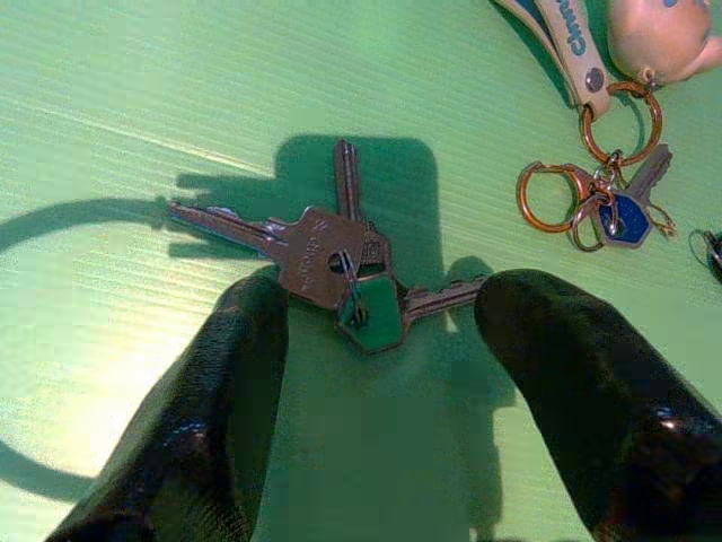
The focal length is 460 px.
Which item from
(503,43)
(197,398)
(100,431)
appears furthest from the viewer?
(503,43)

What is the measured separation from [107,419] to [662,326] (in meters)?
0.16

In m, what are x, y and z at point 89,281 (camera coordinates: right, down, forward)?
(-0.061, 0.003, 0.102)

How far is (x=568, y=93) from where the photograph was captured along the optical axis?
0.470 ft

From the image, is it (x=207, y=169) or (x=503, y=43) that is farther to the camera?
(x=503, y=43)

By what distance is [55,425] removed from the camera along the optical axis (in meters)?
0.10

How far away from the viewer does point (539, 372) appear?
0.08 metres

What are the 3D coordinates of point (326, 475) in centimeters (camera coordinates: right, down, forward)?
(-0.8, 5.0, 11.0)

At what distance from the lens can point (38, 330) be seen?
99 millimetres

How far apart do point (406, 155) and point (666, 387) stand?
8.6 centimetres

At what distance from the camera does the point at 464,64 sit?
0.14m

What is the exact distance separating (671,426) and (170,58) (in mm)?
126

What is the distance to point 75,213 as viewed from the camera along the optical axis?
10.3 centimetres

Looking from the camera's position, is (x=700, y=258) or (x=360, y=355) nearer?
(x=360, y=355)

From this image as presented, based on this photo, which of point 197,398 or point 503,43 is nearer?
point 197,398

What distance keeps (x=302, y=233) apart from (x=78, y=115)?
0.192ft

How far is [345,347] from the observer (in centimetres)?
11.5

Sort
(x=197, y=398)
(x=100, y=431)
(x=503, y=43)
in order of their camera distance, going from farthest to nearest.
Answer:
(x=503, y=43) → (x=100, y=431) → (x=197, y=398)

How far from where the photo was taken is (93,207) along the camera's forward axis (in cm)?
10.4

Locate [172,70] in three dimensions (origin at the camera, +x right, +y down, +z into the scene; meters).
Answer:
(-0.047, -0.049, 0.113)

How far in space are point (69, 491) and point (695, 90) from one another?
21.6cm

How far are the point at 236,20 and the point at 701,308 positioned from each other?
0.17 m

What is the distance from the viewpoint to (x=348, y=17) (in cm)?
12.7
